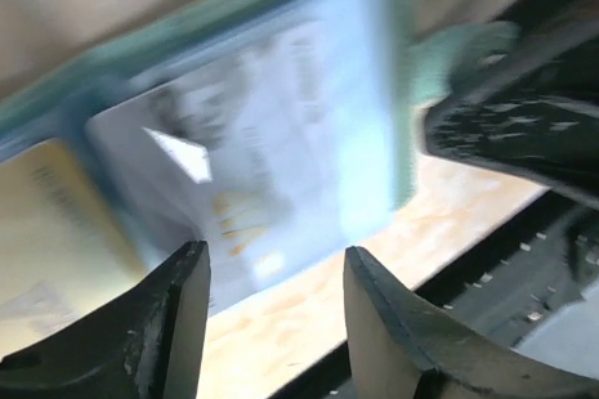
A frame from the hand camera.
How far away from the fingertips is the white-grey plastic card @ [271, 139]? Spell it out. -> three centimetres
